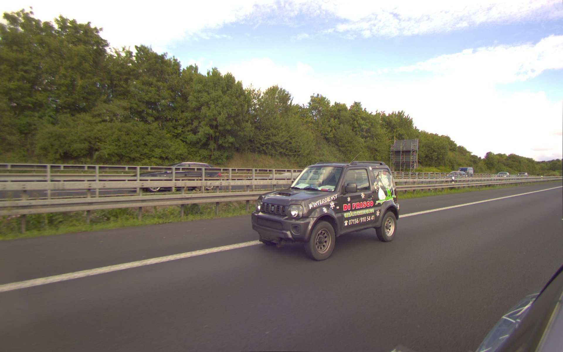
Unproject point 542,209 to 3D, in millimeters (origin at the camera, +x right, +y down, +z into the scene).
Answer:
(11394, 1541, 12537)

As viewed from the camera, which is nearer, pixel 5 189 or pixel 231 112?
pixel 5 189

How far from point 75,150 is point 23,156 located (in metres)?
3.47

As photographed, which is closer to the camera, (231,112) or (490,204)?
(490,204)

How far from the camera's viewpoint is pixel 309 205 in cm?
532

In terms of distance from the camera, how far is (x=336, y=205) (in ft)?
17.1

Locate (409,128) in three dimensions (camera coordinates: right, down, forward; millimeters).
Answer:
(29517, -9449, 65290)

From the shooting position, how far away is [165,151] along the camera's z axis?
29273 millimetres

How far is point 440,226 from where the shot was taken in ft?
27.2

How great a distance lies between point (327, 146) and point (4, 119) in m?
39.9

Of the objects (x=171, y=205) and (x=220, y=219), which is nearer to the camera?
(x=220, y=219)

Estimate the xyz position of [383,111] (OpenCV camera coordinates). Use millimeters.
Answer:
(24350, -13457, 67069)

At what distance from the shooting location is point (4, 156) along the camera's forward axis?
22.1 metres

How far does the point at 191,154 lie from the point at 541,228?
3007 centimetres

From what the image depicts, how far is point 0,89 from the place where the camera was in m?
23.2

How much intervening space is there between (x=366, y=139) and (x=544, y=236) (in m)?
53.3

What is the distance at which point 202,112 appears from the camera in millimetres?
30996

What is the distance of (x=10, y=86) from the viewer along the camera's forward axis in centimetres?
2328

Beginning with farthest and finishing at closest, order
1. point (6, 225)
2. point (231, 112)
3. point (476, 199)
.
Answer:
point (231, 112) → point (476, 199) → point (6, 225)

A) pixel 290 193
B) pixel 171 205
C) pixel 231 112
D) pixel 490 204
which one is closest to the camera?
pixel 290 193

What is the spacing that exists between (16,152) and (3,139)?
4.36 feet

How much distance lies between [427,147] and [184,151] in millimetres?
64152

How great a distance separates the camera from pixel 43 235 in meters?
6.42
